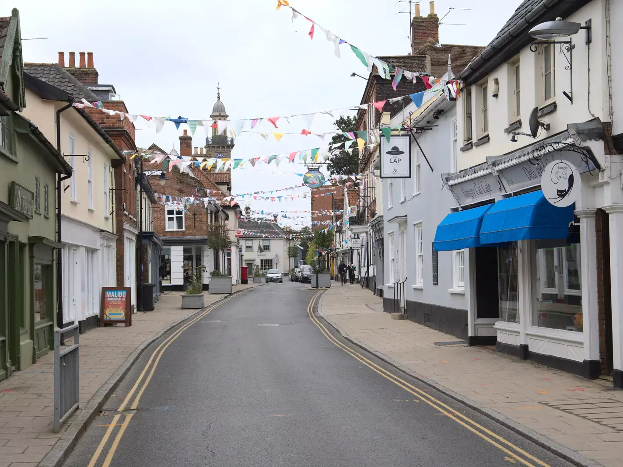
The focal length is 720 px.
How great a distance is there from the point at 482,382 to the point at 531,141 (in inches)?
177

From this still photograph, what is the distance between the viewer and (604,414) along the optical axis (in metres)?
8.75

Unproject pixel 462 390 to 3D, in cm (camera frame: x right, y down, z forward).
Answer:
(229, 238, 1088)

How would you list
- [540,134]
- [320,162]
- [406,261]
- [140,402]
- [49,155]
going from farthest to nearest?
1. [406,261]
2. [320,162]
3. [49,155]
4. [540,134]
5. [140,402]

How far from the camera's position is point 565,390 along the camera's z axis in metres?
10.5

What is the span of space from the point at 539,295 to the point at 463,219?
111 inches

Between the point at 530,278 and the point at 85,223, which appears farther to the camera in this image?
the point at 85,223

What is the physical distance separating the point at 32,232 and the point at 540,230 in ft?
32.3

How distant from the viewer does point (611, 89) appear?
10640 millimetres

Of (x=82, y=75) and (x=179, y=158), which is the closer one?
(x=179, y=158)

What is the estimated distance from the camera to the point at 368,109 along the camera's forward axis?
38952mm

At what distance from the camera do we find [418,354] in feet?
50.6

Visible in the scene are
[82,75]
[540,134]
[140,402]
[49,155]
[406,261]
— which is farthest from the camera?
[82,75]

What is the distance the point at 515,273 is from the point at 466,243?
1151 mm

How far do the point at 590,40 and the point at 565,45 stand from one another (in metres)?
0.88

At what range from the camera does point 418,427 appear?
846 centimetres

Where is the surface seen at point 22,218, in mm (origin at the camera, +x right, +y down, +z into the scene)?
(-5073, -265, 12630)

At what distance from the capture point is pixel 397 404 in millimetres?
9947

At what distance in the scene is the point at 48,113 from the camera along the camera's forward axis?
18287 mm

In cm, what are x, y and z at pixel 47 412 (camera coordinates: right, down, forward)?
(-341, 231, 928)

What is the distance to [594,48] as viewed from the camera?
1083 centimetres

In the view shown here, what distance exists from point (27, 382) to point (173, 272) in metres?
41.6

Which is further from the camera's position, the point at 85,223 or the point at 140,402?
the point at 85,223
